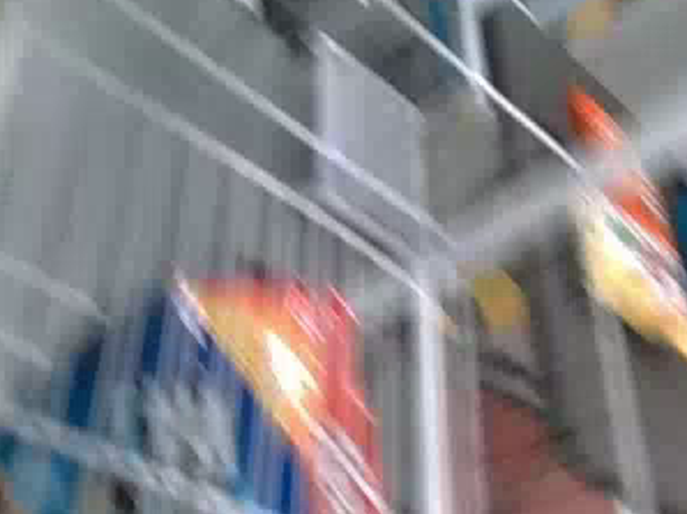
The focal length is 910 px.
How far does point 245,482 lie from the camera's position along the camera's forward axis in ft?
1.243

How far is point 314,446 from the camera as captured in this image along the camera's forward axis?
0.401m

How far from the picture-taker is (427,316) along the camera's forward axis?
483mm

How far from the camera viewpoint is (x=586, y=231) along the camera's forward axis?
3.569ft

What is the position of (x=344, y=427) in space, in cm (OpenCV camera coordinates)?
(0.0, 7.9, 41.5)

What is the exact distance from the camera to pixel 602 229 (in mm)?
1117

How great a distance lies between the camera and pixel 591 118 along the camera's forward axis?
1256 millimetres

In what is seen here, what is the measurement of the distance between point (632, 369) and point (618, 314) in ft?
0.225

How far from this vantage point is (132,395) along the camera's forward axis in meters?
0.401

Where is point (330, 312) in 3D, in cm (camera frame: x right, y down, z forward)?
(-0.7, 2.8, 44.8)

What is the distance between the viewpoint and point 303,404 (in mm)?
409

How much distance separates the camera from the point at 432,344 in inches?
18.67

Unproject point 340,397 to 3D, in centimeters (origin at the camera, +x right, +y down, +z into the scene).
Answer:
(-0.2, 6.6, 42.2)
